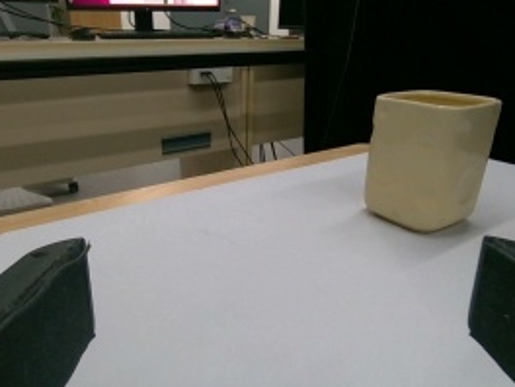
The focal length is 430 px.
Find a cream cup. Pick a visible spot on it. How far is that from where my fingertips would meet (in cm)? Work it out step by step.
Where the fingertips would meet: at (270, 258), depth: about 11.4 cm
Cream cup: at (430, 159), depth: about 34.0 cm
Ahead = object depth - fingertip depth = 34.0 - 11.4 = 22.6 cm
Right of the fingertips: about 14.8 cm
Down from the fingertips: about -6.5 cm
Total distance = sqrt(ahead^2 + right^2 + down^2) = sqrt(22.6^2 + 14.8^2 + (-6.5)^2) = 27.8 cm
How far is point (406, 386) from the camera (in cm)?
21.4
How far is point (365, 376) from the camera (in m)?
0.220
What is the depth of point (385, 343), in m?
0.244
